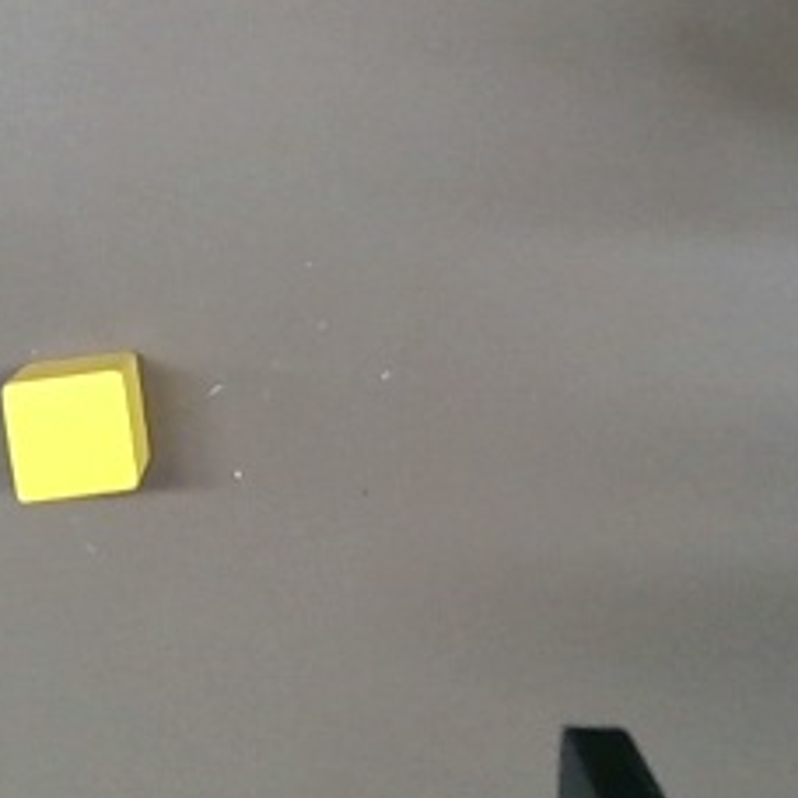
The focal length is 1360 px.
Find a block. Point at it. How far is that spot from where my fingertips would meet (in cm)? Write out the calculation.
Where the fingertips would meet: pixel (174, 761), depth ≈ 16.4 cm
Block: pixel (75, 432), depth ≈ 53.7 cm
Ahead = object depth - fingertip depth = 53.7 - 16.4 = 37.3 cm
Right of the fingertips ≈ -6.4 cm
Down from the fingertips ≈ 0.5 cm
Total distance = sqrt(ahead^2 + right^2 + down^2) = sqrt(37.3^2 + (-6.4)^2 + 0.5^2) = 37.8 cm
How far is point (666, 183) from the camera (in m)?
0.57
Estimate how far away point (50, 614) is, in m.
0.60
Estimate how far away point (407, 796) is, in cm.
60.7
